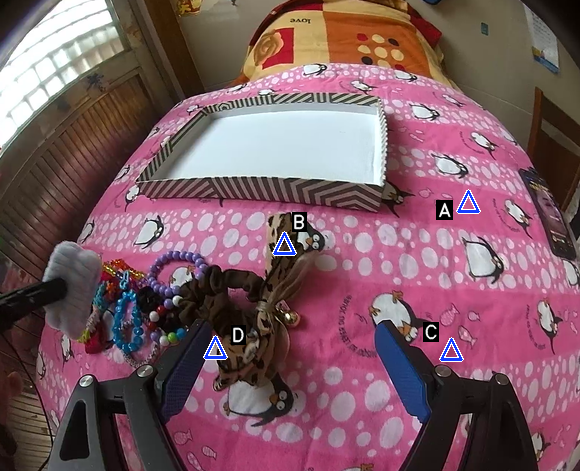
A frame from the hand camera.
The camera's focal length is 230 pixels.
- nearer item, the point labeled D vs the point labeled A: the point labeled D
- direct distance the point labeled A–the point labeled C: 17.2 cm
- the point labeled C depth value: 13.0 cm
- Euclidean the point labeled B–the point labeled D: 10.2 cm
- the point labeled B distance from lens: 16.8 cm
